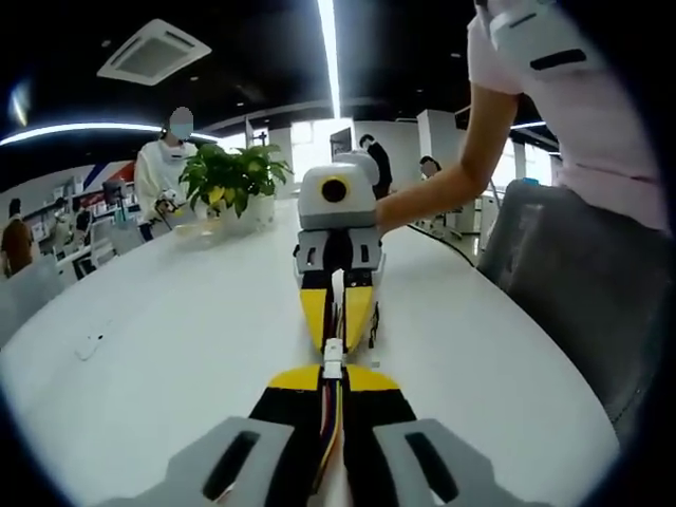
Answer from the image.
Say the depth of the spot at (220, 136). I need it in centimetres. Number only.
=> 428.3
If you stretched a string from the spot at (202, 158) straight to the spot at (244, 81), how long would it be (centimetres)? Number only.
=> 341.0
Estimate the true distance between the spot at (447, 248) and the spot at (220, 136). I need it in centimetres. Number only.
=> 581.1
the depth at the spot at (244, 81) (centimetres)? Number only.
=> 248.3
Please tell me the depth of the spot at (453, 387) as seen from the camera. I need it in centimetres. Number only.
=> 13.5
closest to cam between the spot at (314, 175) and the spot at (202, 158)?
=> spot at (314, 175)
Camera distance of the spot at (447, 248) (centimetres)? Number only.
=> 43.5
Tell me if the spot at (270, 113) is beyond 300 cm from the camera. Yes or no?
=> Yes
